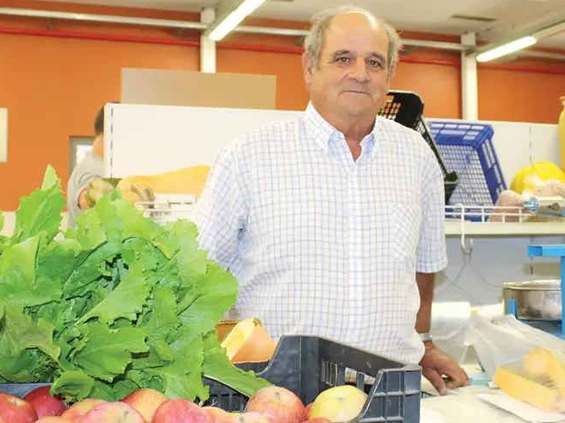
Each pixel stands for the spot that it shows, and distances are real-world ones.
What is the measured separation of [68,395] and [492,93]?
35.2ft

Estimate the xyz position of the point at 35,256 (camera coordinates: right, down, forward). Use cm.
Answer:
(-23, 4, 70)

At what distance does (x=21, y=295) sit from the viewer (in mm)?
703

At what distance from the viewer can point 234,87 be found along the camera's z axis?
11.0 ft

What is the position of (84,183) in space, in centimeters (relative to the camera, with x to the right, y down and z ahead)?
(-97, -14, 366)

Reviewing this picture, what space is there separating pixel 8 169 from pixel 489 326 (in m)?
7.52

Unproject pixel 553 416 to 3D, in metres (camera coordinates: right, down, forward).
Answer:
(0.64, 0.49, 1.75)

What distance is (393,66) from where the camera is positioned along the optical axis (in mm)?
2047

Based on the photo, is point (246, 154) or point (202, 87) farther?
point (202, 87)

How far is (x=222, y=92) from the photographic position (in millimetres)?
3351

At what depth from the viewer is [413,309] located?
1964 mm

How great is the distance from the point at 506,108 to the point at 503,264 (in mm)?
7766

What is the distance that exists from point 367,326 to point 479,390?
41 centimetres

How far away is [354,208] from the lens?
1906 millimetres

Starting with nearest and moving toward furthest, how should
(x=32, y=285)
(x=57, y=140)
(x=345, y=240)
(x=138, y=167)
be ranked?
(x=32, y=285) < (x=345, y=240) < (x=138, y=167) < (x=57, y=140)

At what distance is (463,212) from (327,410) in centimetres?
225

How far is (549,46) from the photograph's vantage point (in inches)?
428

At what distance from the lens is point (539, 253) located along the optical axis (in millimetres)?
1964

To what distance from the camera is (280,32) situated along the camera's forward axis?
9.39 meters

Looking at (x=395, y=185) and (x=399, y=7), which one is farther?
(x=399, y=7)

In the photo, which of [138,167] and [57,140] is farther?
[57,140]

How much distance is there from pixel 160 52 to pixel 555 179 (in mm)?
6918

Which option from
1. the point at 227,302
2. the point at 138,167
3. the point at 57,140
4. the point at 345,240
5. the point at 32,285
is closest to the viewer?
the point at 32,285
